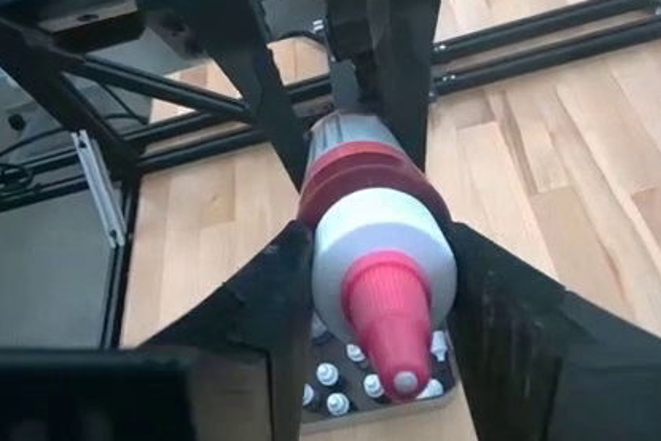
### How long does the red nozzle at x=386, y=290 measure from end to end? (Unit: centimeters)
About 2.4 cm

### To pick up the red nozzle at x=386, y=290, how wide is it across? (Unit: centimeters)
About 1.2 cm

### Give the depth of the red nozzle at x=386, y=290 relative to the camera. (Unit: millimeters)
About 85 mm

